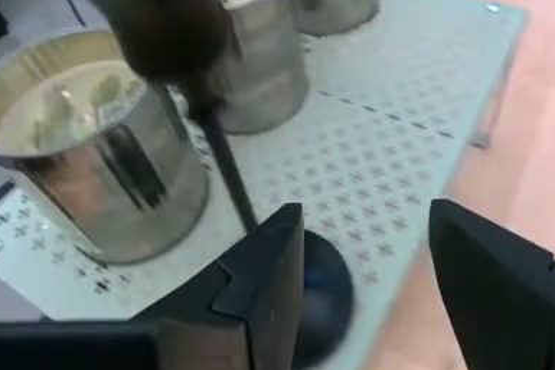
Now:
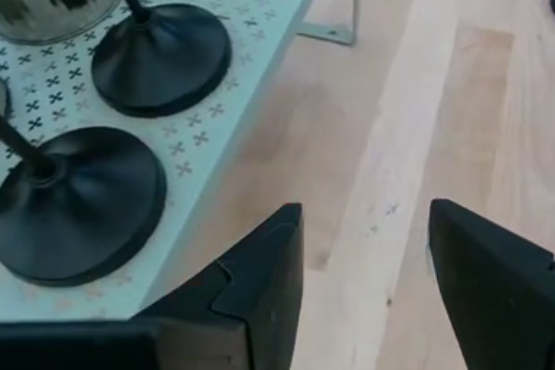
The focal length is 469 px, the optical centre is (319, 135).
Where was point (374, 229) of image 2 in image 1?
hidden
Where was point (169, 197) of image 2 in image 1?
[357, 304]
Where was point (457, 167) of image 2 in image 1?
out of view
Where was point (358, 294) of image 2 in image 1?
out of view
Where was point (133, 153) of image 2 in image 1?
[329, 258]
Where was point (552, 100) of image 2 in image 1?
out of view
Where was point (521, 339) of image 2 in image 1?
on the gripper
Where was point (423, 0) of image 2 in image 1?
out of view
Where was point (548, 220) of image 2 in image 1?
out of view
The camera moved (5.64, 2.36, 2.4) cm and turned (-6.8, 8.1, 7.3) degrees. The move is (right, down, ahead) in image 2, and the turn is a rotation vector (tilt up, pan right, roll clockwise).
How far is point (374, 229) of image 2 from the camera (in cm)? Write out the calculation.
Match in image 1: hidden, so can't triangulate
Depth by eye: about 32.4 cm
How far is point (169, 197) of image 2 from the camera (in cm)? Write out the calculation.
Match in image 1: (357, 304)
Lens distortion: small
Without the rotation = (357, 304) rotated by (6.8, -8.1, -7.3) degrees = (307, 241)
Parallax in x = 307 - 169 = 138 px
Pixels from centre = 307 - 319 = -12 px
Depth = (focal length * move right - pixels from centre * move ahead) / parallax = (469 * 5.64 - (-12) * 2.4) / 138 = (2645.16 - (-28.8)) / 138 = 2673.96 / 138 = 19.4 cm
